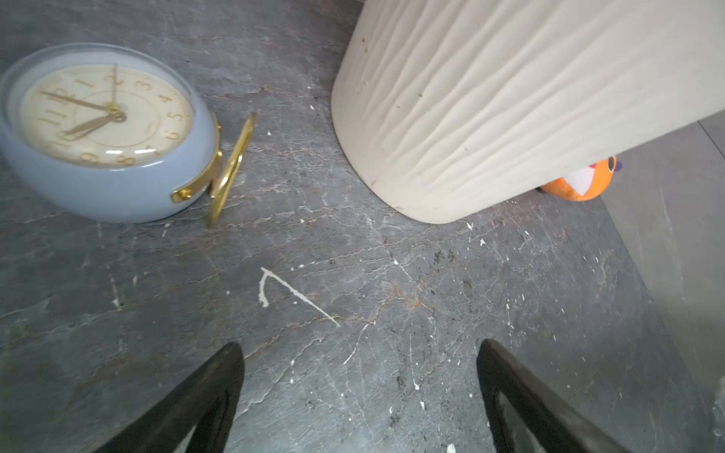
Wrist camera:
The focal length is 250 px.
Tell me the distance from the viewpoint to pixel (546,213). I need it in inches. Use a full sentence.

From where the picture was taken, pixel (546,213) is about 16.8 in away.

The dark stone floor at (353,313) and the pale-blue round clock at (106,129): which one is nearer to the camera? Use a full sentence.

Of the dark stone floor at (353,313) and the pale-blue round clock at (106,129), nearest the camera position is the pale-blue round clock.

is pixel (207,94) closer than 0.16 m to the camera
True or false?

false

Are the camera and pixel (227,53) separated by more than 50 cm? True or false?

false

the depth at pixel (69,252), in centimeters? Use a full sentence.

The estimated depth of pixel (69,252) from the camera is 13.5 cm.

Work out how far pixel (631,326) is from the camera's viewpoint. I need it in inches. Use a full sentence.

The distance between the lens and pixel (631,326) is 16.8 in.

